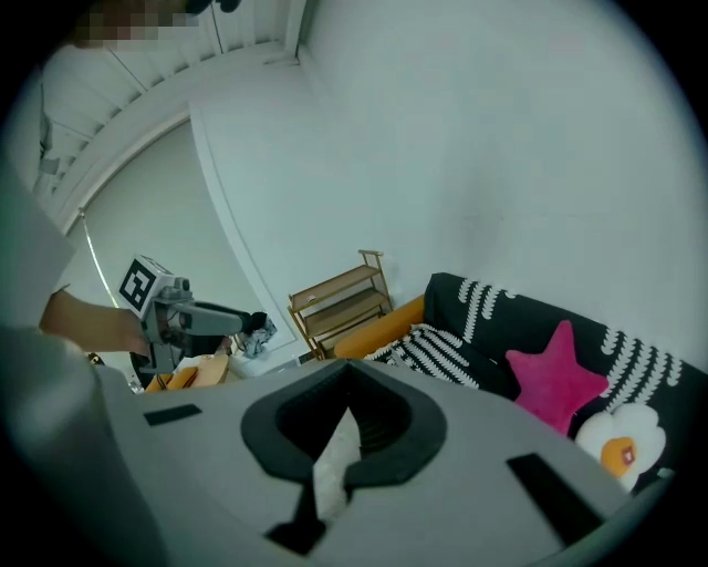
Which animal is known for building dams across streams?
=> The beaver is known for building dams across streams.
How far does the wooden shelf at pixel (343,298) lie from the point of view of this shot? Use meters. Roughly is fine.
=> 1.45
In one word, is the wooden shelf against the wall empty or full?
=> Empty
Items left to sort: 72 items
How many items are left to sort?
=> There are 72 items left to sort.
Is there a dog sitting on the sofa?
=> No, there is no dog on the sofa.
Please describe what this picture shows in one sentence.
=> A wide-angle view from a gripper shows a room with pale walls, a sofa with a dark patterned cover and cushions, a wooden shelf, and a person's hand holding another gripper device.
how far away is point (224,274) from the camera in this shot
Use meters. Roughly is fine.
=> 1.20
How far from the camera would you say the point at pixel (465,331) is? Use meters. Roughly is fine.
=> 0.69
